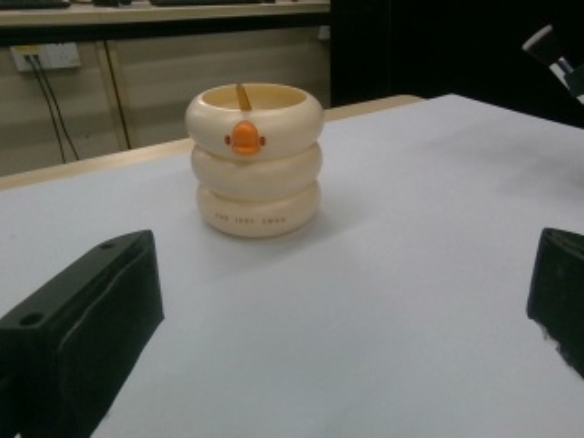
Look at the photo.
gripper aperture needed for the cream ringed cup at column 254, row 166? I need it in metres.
0.096 m

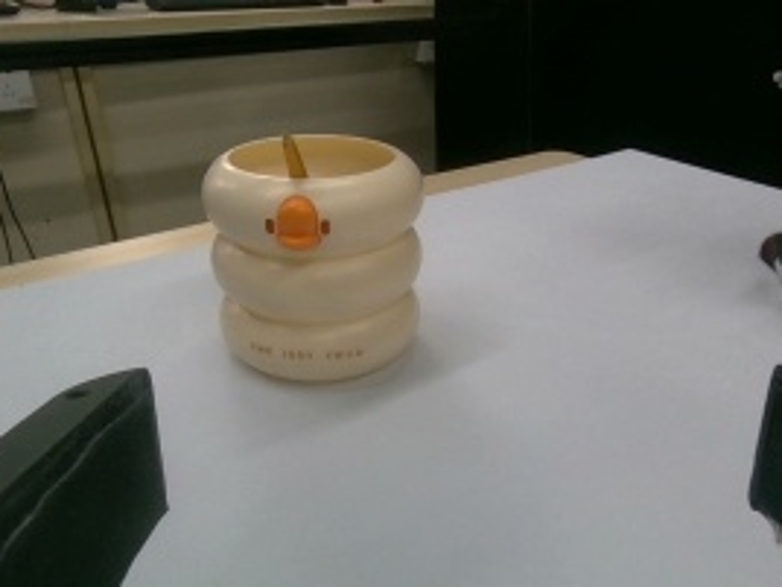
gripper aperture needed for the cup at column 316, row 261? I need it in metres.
0.096 m

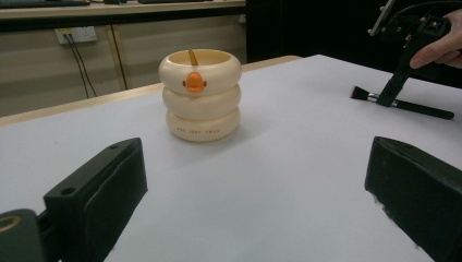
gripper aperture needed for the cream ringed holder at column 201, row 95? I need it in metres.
0.096 m

